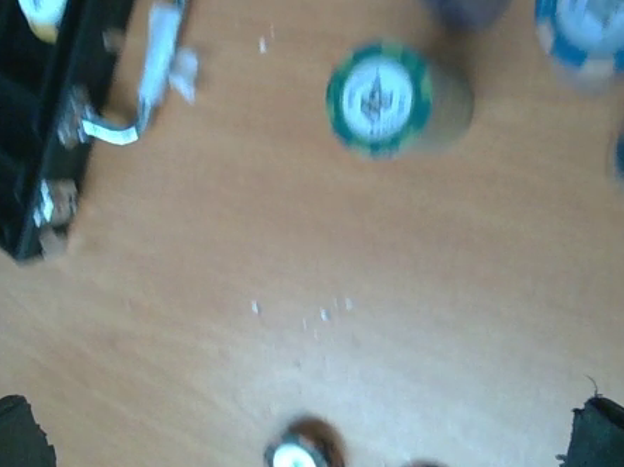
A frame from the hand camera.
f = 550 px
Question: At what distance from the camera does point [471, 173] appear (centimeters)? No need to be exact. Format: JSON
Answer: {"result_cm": 25}

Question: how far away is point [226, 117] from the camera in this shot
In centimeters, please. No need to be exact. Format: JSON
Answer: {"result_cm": 30}

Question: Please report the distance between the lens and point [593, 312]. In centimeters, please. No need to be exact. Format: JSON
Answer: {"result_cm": 23}

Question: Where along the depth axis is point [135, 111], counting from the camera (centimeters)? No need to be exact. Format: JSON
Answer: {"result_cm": 33}

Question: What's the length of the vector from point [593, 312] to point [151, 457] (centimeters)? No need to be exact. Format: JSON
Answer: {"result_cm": 28}

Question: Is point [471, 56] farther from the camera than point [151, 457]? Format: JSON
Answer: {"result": false}

